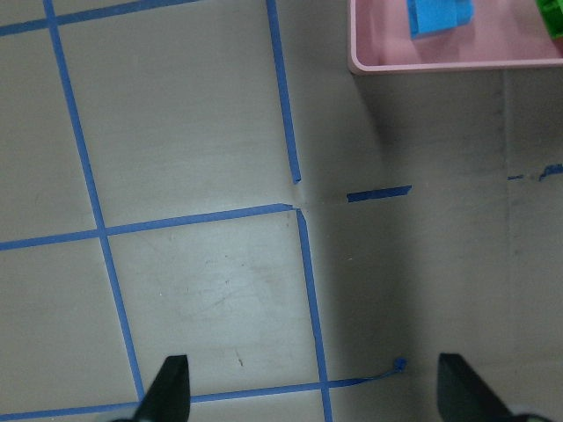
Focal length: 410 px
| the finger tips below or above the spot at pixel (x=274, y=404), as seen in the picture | above |
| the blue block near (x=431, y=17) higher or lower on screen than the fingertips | higher |
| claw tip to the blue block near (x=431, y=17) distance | 0.37 m |
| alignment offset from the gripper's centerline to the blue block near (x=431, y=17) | right: 0.13 m / up: 0.22 m |
